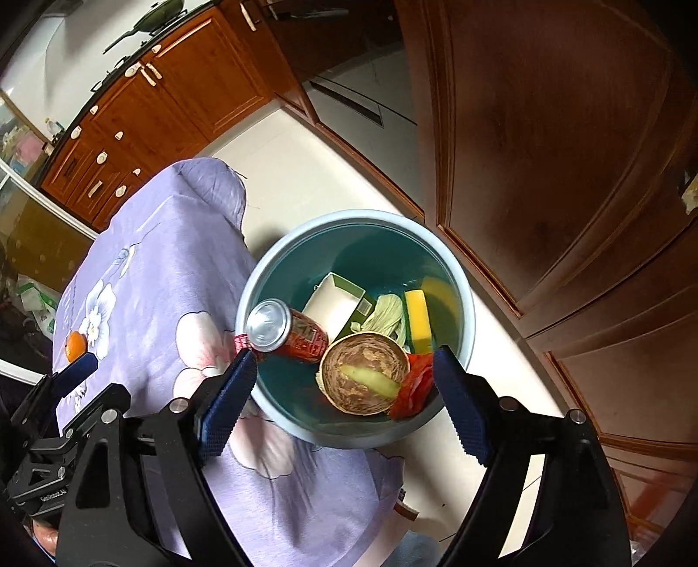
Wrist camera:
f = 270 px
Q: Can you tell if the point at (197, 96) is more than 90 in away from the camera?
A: No.
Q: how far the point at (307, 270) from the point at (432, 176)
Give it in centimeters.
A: Around 28.7 cm.
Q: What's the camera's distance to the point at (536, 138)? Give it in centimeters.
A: Around 18.8 cm.
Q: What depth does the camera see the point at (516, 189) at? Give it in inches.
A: Around 10.7 in.
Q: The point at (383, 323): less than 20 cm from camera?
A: No.
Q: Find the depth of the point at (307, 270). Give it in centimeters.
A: Around 33.8 cm.
